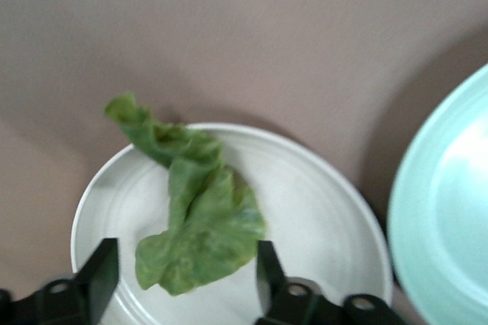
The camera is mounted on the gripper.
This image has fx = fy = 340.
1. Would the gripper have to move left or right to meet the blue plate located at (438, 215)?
right
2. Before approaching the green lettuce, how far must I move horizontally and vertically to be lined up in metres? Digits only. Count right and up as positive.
+0.012, +0.006
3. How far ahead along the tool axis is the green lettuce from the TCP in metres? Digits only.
0.025
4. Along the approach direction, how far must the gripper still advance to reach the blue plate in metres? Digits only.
0.019
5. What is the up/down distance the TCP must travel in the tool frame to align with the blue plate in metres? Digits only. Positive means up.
+0.018
